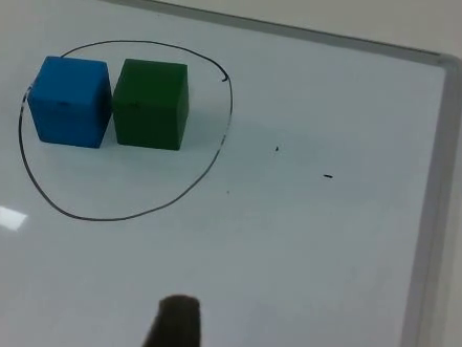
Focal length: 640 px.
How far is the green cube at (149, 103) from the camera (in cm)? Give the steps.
Real size: about 6.7 cm
Edges: (146, 146), (154, 61)
Size in pixels = sqrt((154 - 146)^2 + (146 - 61)^2) = 85 px
Distance = focal length * real size / size in pixels = 640 * 6.7 / 85 = 50.4 cm
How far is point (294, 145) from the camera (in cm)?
50.7
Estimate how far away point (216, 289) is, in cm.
42.3
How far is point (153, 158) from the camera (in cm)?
50.2
